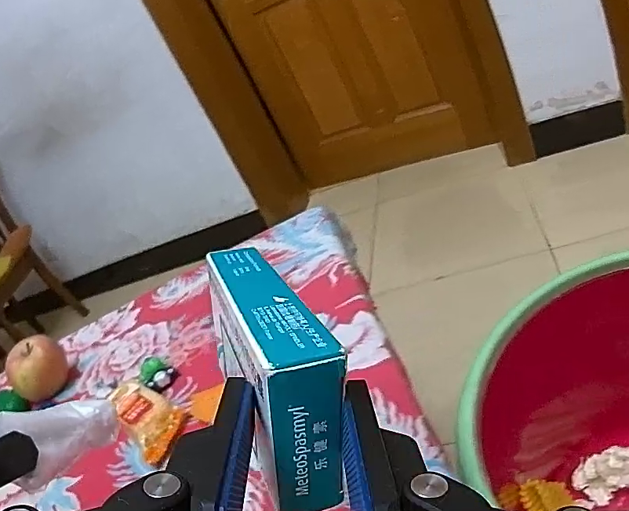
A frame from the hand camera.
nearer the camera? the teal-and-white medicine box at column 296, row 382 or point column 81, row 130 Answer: Checking the teal-and-white medicine box at column 296, row 382 against point column 81, row 130, the one with less depth is the teal-and-white medicine box at column 296, row 382.
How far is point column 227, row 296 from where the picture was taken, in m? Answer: Looking through the camera, point column 227, row 296 is about 0.140 m away.
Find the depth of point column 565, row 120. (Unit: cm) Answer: In this image, the depth of point column 565, row 120 is roughly 137.2 cm.
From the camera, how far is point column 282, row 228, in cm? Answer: The camera sees point column 282, row 228 at a depth of 52.8 cm.
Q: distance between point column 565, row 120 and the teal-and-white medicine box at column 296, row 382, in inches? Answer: Straight-line distance, point column 565, row 120 to the teal-and-white medicine box at column 296, row 382: 62.1 in.
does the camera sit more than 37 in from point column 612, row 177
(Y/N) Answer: Y
